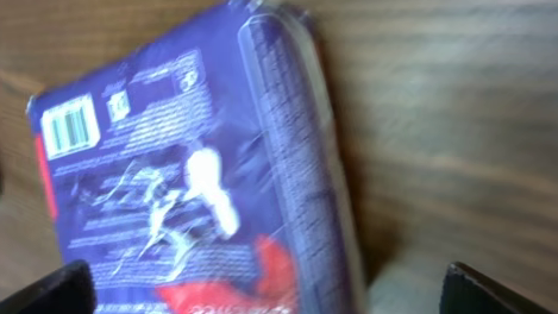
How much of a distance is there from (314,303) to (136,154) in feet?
0.26

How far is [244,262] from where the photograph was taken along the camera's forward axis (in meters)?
0.12

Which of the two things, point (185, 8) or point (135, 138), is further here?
point (185, 8)

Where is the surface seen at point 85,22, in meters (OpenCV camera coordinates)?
(-0.113, -0.079, 0.217)

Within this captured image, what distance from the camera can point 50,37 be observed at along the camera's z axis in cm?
23.2

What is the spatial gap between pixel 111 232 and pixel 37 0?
7.06 inches

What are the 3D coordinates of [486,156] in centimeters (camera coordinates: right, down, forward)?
(7.2, 0.0, 13.6)

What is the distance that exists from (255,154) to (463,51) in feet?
0.27

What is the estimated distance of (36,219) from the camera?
265mm

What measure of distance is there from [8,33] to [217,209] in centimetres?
23.2

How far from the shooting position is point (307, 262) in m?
0.12

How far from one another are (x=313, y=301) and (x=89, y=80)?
113 mm

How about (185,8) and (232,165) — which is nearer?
(232,165)

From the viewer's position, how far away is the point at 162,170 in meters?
0.13

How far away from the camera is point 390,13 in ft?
0.47

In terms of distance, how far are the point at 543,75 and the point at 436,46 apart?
0.112 ft

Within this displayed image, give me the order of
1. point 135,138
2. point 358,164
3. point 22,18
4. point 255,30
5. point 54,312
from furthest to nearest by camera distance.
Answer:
point 22,18, point 358,164, point 135,138, point 255,30, point 54,312

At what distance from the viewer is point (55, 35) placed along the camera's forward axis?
230mm

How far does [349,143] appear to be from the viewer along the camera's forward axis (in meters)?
0.16

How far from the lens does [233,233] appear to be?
0.403ft

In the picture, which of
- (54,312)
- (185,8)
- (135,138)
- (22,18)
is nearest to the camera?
(54,312)

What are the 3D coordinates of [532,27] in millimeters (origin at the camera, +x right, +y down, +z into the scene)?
(82, -42, 125)

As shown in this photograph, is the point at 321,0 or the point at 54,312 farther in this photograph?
the point at 321,0
